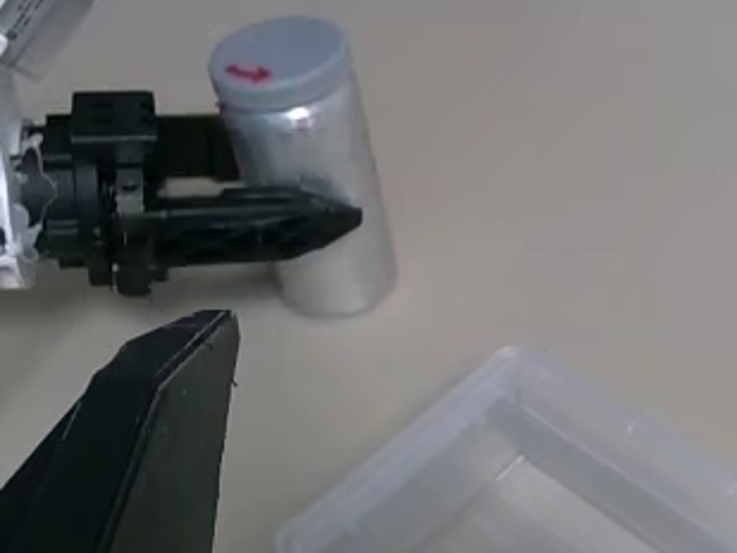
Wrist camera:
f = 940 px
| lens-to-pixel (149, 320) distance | 0.422 m. |
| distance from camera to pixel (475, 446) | 0.325 m. |
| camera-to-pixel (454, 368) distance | 0.365 m. |
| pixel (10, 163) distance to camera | 0.332 m. |
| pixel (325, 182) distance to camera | 0.369 m. |
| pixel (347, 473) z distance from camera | 0.337 m. |
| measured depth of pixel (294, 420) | 0.362 m. |
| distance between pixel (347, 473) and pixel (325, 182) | 0.110 m. |
